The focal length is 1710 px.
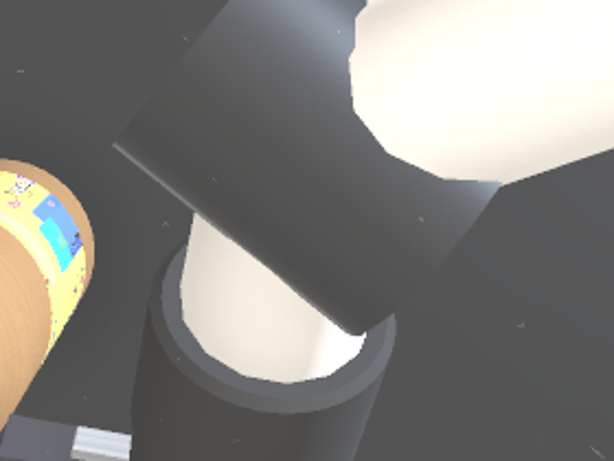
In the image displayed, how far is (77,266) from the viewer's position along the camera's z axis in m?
0.777

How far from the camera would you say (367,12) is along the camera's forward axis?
0.411 m

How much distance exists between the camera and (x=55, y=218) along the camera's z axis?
2.523ft

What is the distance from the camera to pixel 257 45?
15.69 inches

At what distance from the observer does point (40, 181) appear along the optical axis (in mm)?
809
